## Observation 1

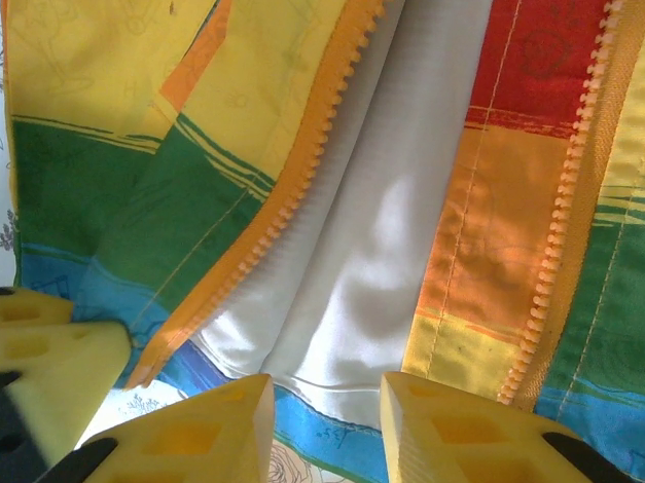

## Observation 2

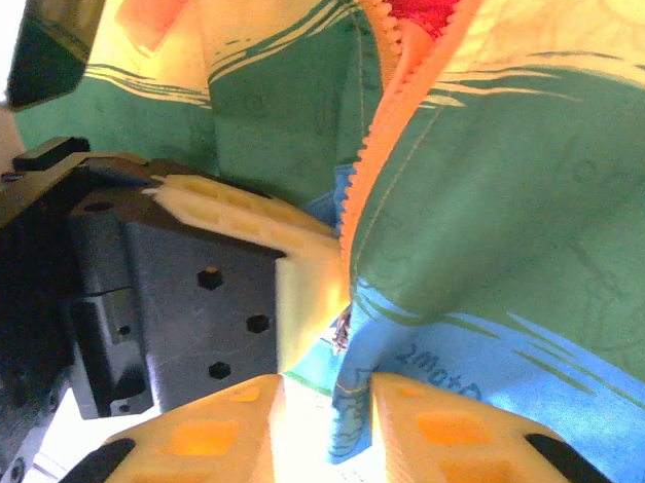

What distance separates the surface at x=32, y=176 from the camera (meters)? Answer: around 0.093 m
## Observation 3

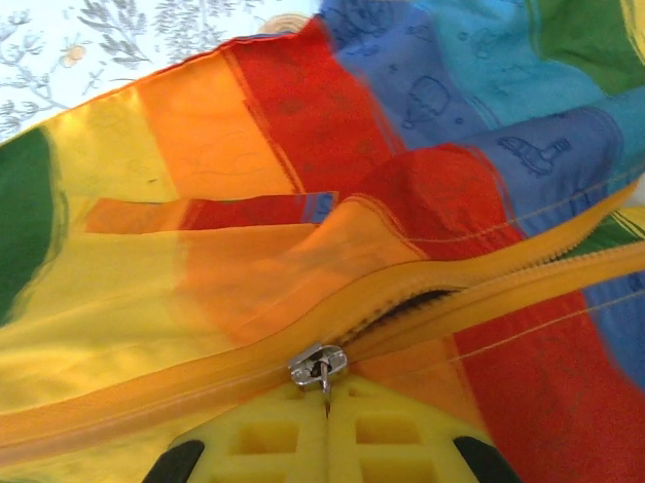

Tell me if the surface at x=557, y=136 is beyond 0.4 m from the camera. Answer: no
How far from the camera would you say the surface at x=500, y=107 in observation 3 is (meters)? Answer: around 0.208 m
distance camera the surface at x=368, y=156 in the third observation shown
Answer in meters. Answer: around 0.212 m
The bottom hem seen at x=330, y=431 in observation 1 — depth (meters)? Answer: around 0.147 m
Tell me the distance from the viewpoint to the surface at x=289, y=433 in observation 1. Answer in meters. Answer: around 0.154 m
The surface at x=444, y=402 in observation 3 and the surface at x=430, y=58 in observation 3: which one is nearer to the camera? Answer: the surface at x=444, y=402 in observation 3
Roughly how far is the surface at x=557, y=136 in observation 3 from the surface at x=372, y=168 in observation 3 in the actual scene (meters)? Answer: around 0.087 m
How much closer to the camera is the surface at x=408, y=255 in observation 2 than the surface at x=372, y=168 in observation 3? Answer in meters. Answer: 0.115 m
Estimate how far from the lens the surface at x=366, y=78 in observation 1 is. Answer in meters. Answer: around 0.118 m
